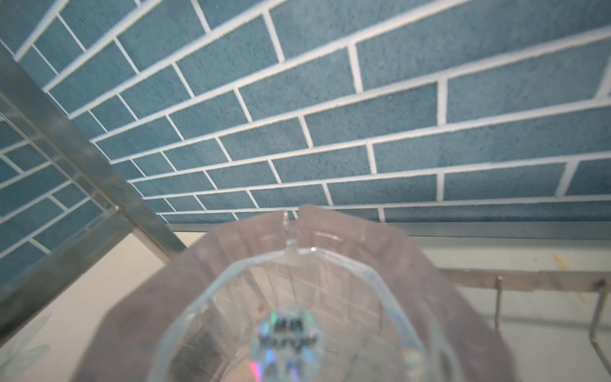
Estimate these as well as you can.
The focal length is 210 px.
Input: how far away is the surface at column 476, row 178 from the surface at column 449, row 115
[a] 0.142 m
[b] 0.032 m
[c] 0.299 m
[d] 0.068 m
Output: [d] 0.068 m
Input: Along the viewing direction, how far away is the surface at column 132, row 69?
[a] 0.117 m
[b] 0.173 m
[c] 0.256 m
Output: [c] 0.256 m
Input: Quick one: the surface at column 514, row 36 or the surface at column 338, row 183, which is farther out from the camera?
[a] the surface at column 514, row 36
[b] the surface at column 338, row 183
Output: [b] the surface at column 338, row 183
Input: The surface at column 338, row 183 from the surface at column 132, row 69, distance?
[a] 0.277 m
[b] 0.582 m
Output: [a] 0.277 m
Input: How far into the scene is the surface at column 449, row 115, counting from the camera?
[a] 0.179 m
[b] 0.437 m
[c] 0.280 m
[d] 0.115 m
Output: [a] 0.179 m
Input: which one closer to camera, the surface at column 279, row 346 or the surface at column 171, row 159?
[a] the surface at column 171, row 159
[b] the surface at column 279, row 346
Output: [b] the surface at column 279, row 346
